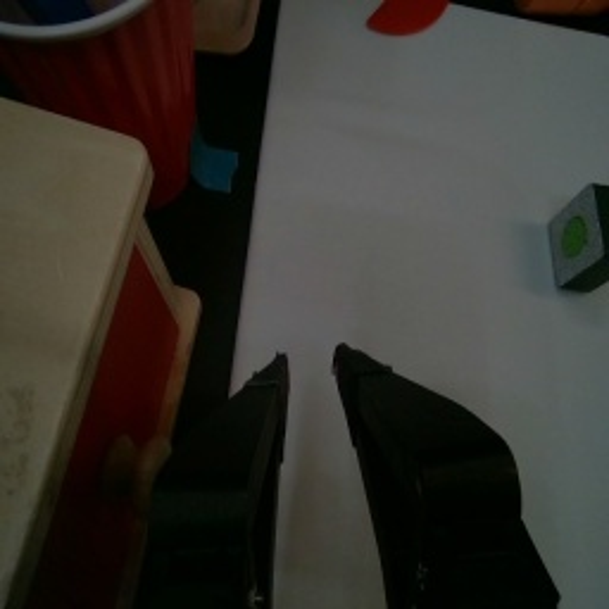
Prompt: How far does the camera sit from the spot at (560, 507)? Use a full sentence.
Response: From the lens, the spot at (560, 507) is about 18.7 cm away.

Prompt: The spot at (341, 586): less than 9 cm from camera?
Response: No

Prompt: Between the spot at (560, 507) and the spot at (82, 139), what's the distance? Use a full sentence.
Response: In the real scene, the spot at (560, 507) and the spot at (82, 139) are separated by 24.2 cm, point to point.

